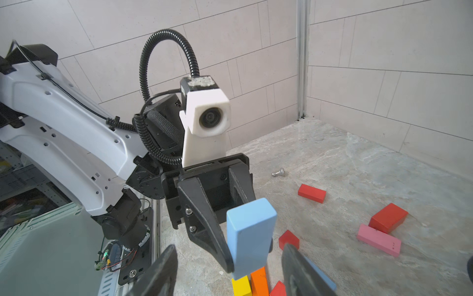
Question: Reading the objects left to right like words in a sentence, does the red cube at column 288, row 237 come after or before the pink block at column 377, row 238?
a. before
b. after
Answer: a.

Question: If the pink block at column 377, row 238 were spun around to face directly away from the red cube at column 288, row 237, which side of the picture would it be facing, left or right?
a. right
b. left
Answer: a.

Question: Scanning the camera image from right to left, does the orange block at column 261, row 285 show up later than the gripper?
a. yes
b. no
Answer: b.

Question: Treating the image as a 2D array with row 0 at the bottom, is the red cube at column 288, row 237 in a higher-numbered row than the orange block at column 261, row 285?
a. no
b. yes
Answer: b.

